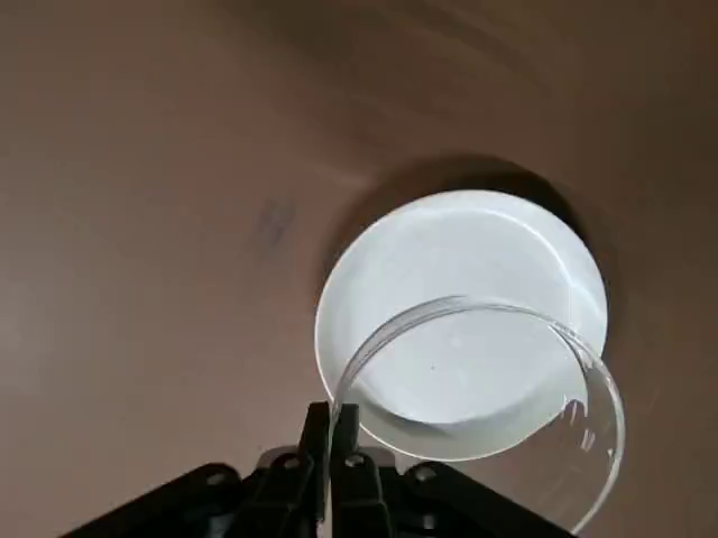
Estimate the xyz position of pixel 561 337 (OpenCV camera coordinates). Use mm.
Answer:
(136, 45, 292)

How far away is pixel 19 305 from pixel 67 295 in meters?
0.032

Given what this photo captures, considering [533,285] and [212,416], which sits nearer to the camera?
[533,285]

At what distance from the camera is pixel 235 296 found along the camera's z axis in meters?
0.279

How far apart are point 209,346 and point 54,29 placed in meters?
0.200

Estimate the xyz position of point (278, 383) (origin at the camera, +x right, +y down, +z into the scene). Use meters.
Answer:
(-0.056, 0.077, 0.296)

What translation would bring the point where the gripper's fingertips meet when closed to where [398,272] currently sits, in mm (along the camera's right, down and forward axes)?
(33, -53, 120)

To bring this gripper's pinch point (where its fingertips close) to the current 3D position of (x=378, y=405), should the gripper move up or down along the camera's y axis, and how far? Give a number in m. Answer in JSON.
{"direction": "down", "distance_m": 0.038}

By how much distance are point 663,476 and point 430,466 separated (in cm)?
33.1

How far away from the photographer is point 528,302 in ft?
0.931

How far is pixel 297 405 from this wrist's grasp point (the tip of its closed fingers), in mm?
154

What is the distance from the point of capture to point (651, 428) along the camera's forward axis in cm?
31.7

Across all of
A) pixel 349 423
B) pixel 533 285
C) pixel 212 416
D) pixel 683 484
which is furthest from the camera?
pixel 683 484

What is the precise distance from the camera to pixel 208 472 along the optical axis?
10.3 cm

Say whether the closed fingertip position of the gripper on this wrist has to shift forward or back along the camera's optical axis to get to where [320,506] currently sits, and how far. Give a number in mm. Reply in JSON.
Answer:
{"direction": "back", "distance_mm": 39}

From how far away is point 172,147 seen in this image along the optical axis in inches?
9.98

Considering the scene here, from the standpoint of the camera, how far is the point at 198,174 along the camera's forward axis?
0.847 ft

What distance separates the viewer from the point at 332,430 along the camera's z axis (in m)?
0.128

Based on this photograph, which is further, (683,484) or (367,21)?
(683,484)

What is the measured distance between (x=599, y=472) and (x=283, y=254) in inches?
10.99

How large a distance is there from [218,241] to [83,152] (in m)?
0.091

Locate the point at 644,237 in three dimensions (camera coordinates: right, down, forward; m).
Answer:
(0.184, -0.022, 0.279)

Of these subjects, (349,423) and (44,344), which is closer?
(349,423)

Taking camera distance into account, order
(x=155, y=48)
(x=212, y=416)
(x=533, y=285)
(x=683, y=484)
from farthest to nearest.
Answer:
(x=683, y=484) > (x=212, y=416) > (x=533, y=285) > (x=155, y=48)

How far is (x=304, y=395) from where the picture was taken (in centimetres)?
29.9

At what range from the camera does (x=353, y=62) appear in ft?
0.804

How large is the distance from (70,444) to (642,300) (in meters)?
0.407
